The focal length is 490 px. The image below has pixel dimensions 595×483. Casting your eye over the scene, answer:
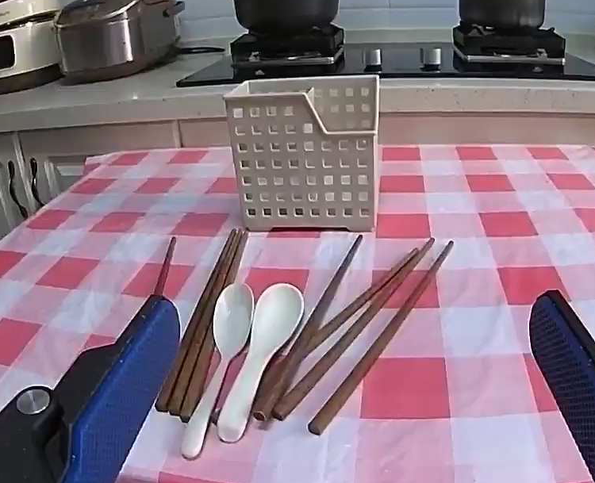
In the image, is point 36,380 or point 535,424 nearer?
point 535,424

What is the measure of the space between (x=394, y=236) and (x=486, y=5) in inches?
24.51

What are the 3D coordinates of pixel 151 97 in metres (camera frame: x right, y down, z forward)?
(-0.253, -0.236, 0.781)

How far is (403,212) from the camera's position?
1.762 feet

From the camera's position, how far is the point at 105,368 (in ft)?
0.285

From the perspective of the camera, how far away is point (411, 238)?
0.487m

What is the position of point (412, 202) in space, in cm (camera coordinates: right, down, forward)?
(13.3, -4.4, 55.9)

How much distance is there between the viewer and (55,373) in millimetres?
344

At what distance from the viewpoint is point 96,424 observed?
0.252 ft

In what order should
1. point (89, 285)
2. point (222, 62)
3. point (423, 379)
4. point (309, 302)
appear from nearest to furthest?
point (423, 379) → point (309, 302) → point (89, 285) → point (222, 62)

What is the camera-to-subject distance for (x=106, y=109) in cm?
79.3

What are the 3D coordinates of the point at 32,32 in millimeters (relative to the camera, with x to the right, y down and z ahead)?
(-687, -491, 1026)

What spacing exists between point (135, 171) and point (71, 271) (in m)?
0.296

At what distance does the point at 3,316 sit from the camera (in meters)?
0.409

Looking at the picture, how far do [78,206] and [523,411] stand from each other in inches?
23.24

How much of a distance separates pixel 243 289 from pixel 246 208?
0.483 feet

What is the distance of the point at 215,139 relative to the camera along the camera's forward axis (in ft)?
2.623

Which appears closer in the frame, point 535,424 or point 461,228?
point 535,424

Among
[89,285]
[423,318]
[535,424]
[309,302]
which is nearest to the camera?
[535,424]

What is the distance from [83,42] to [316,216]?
78.5 cm

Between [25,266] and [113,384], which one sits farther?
[25,266]

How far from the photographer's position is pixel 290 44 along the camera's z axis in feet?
3.013

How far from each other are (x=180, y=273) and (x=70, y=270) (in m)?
0.130
